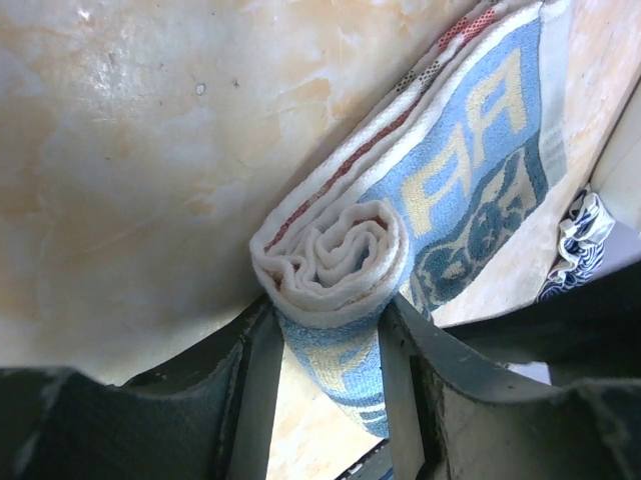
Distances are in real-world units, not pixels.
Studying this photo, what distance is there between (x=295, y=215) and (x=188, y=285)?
0.04 metres

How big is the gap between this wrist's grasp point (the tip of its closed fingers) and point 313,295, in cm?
2.9

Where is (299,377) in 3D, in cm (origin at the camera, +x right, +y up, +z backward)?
(-0.9, -6.2, -19.4)

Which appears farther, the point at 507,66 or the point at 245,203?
the point at 507,66

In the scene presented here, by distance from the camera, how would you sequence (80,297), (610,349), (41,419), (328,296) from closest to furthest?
(41,419)
(80,297)
(328,296)
(610,349)

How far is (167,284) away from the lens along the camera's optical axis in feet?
0.37

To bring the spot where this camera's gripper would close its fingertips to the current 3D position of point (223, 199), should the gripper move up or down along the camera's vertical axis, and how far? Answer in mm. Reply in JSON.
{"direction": "up", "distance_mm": 30}

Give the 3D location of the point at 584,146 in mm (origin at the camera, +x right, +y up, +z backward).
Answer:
(257, 91, -414)

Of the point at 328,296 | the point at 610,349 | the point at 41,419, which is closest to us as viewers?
the point at 41,419

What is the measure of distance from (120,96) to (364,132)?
7.3 centimetres

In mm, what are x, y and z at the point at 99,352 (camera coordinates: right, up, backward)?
(-55, -28, -108)

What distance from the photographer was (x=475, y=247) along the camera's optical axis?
213 millimetres

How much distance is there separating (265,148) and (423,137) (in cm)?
5.6

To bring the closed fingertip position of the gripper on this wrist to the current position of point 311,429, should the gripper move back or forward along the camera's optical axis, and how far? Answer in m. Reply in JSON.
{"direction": "forward", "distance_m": 0.081}

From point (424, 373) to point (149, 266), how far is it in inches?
2.75

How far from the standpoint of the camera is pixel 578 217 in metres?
0.49

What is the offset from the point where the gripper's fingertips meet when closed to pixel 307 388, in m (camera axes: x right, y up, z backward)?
(-0.008, -0.051, -0.055)

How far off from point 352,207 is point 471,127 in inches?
2.57

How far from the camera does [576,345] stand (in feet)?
0.61

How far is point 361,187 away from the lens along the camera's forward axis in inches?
5.37

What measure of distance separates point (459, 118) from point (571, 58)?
17.5 centimetres

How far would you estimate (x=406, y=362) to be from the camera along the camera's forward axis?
9.2 cm

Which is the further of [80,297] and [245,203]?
[245,203]

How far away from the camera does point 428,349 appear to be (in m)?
0.09

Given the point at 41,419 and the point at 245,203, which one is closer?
the point at 41,419

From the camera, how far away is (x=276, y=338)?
0.13m

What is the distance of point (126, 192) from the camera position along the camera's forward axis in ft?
0.31
